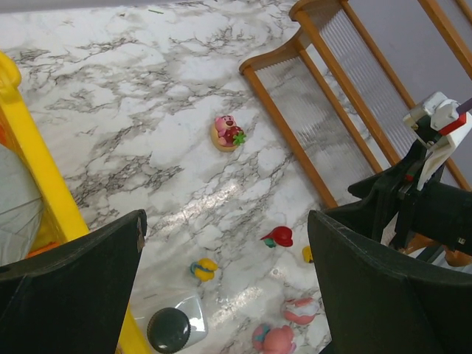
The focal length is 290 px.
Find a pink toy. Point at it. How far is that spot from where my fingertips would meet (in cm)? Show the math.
Where the fingertips would meet: at (225, 217), depth ≈ 14.9 cm
Pink toy: at (269, 341), depth ≈ 40.9 cm
Ahead = object depth - fingertip depth = 40.9 - 14.9 = 26.0 cm
Right of the fingertips ≈ 5.1 cm
Down from the fingertips ≈ 21.0 cm
Straight-line distance = sqrt(ahead^2 + right^2 + down^2) = sqrt(26.0^2 + 5.1^2 + 21.0^2) = 33.8 cm
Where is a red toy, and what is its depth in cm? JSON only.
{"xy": [281, 235], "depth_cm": 46.6}
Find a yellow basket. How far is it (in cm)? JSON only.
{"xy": [63, 224], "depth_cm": 18.8}
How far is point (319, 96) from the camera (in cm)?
65.8
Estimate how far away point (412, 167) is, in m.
0.28
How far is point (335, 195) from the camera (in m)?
0.59
